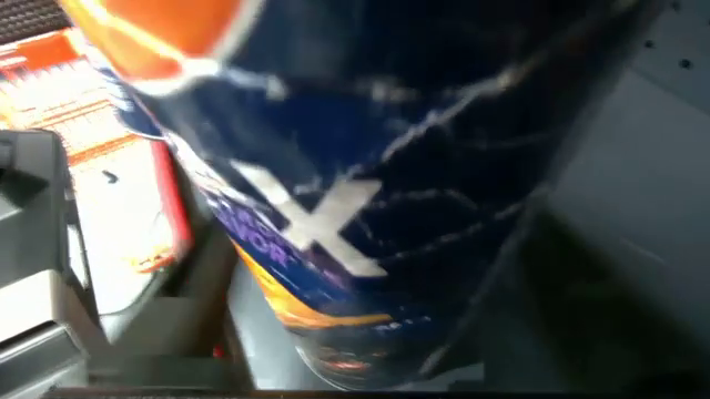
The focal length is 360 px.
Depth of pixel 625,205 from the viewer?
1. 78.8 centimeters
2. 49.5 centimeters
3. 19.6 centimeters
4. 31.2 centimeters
3
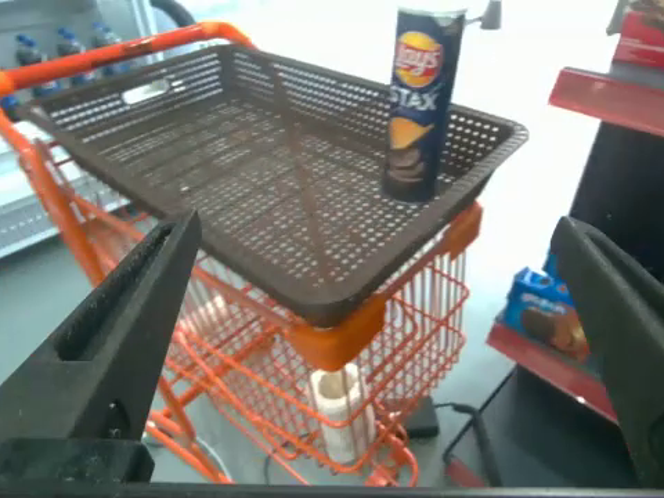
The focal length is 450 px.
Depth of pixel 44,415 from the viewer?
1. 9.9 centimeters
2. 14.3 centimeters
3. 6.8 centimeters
3
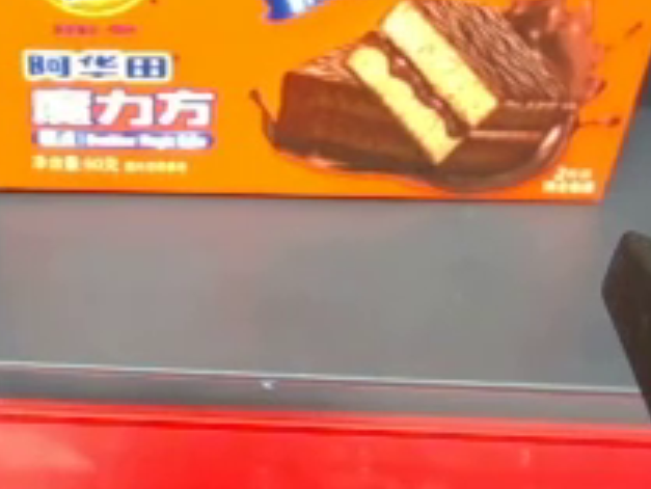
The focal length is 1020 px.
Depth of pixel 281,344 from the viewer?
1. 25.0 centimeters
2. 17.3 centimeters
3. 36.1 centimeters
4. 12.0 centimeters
1
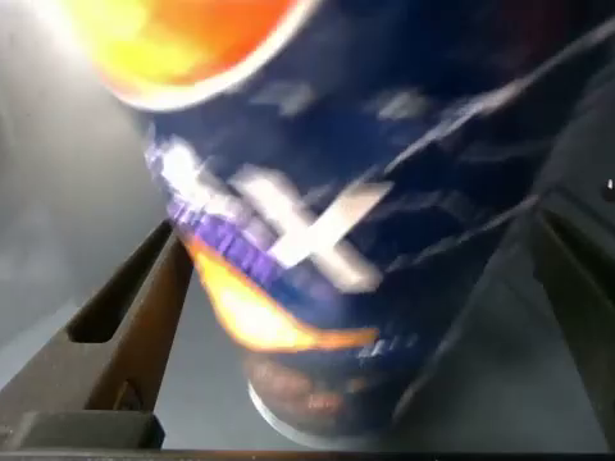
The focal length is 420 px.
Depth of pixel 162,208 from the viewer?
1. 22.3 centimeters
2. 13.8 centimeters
1
